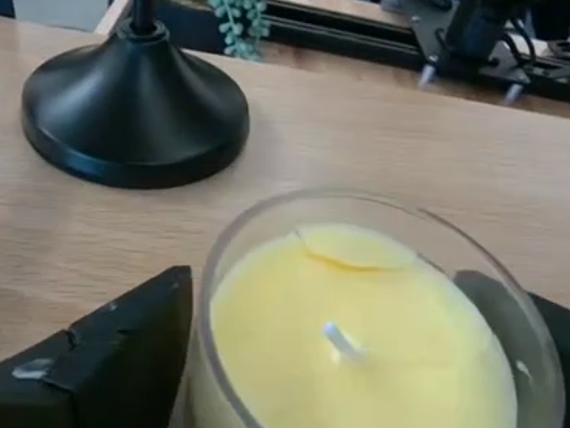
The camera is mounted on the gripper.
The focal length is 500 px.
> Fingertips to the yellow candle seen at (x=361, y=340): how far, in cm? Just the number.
3.1
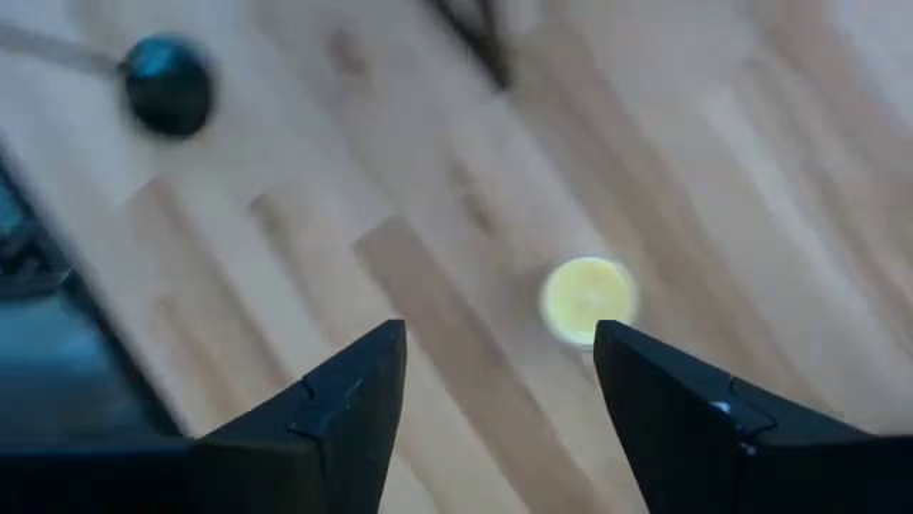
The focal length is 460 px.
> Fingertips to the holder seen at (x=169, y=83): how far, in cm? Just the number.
29.9
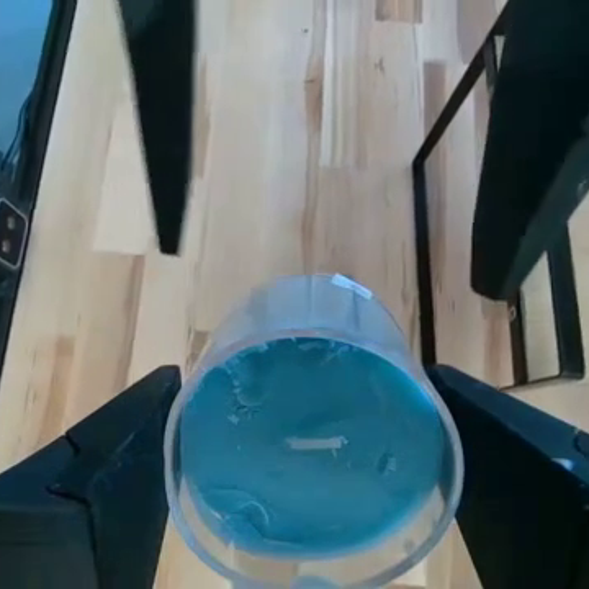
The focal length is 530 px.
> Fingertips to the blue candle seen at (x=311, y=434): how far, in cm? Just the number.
1.8
